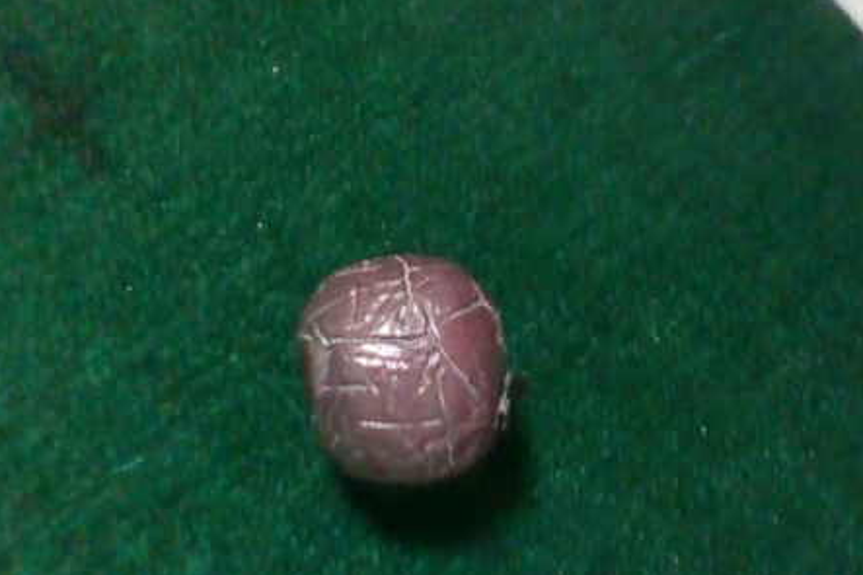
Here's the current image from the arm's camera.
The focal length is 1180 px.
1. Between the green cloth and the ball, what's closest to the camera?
ball
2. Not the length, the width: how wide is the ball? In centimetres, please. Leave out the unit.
4.9
